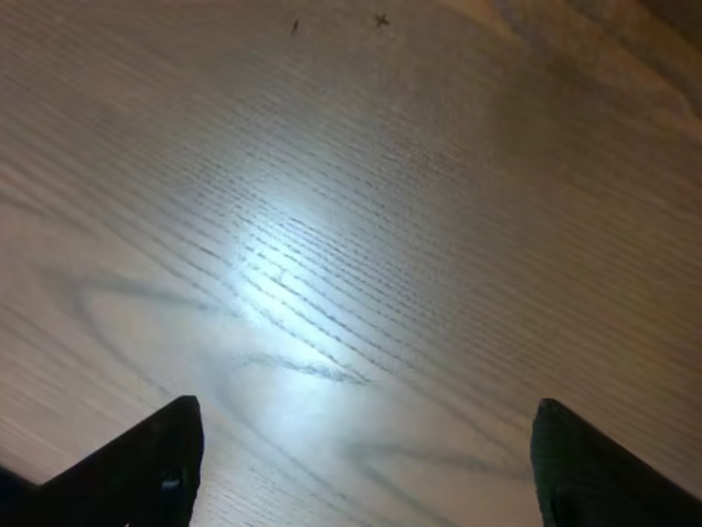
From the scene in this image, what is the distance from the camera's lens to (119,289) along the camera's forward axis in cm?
27.0

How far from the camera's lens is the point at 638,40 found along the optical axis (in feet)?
0.605

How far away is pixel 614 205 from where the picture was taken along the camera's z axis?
206 millimetres

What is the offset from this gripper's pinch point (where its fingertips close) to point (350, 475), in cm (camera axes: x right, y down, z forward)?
(-0.3, 9.1, 18.7)

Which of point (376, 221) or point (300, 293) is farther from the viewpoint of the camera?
point (300, 293)

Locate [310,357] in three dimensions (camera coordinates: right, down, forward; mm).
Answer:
(-22, 52, 261)

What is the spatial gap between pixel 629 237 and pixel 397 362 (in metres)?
0.127

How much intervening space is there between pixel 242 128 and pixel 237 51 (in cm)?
3.4

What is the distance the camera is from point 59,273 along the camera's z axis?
27.4 centimetres

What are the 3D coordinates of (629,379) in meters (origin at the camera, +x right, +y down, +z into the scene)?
(0.139, 0.058, 0.230)

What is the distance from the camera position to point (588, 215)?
8.26 inches

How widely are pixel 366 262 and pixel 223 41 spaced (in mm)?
122

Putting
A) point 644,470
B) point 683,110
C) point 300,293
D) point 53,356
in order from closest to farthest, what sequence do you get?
point 644,470 → point 683,110 → point 300,293 → point 53,356

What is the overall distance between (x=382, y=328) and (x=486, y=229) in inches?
2.90

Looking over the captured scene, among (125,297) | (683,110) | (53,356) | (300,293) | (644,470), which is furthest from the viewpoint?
(53,356)

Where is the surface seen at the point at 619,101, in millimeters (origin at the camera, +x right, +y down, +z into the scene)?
(112, -68, 193)

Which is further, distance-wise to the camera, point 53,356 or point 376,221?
point 53,356

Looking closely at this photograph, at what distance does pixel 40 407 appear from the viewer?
312mm

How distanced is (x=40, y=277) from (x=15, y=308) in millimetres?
31

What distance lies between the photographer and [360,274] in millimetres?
240

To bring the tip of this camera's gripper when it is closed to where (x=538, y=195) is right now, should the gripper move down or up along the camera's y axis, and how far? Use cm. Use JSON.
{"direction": "up", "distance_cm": 6.5}

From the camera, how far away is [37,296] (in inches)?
11.14

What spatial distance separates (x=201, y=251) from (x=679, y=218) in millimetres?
229

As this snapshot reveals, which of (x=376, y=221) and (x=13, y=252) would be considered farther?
(x=13, y=252)

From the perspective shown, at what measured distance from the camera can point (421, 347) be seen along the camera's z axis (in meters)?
0.246

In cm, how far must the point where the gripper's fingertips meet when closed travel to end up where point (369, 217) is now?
14.6

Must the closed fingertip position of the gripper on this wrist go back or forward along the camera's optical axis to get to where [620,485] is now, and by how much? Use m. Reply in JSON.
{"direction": "back", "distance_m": 0.029}
